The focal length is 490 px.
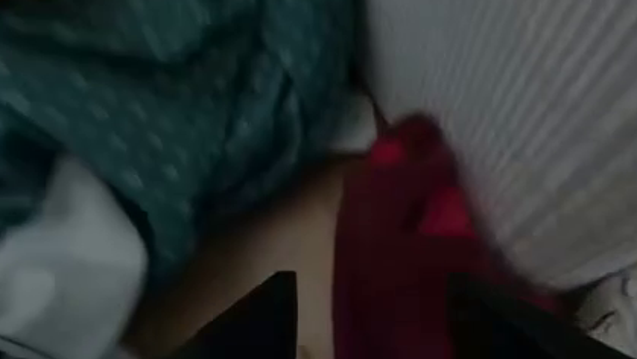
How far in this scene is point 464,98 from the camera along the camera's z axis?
12.8cm

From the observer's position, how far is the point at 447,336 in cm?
14.1

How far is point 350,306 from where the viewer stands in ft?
0.51

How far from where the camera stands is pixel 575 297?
144 mm

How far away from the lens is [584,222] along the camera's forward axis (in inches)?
4.00

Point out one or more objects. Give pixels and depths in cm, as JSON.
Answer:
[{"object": "small crumpled dark-red fabric garment", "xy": [411, 289], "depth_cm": 14.2}]

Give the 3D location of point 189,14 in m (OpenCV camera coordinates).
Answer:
(-0.037, -0.047, 0.144)

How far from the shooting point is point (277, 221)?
0.19 meters

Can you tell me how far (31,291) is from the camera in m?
0.12

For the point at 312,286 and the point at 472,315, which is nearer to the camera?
the point at 472,315

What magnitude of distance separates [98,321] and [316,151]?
0.09m

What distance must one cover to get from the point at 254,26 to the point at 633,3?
0.11 meters

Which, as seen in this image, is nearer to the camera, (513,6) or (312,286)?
(513,6)

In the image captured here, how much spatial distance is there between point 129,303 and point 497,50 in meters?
0.11

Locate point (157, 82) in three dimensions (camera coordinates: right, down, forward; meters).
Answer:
(-0.045, -0.027, 0.142)

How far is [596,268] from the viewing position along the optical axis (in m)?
0.12

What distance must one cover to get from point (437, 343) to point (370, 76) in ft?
0.34

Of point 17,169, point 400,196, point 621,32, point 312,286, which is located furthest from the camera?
point 312,286
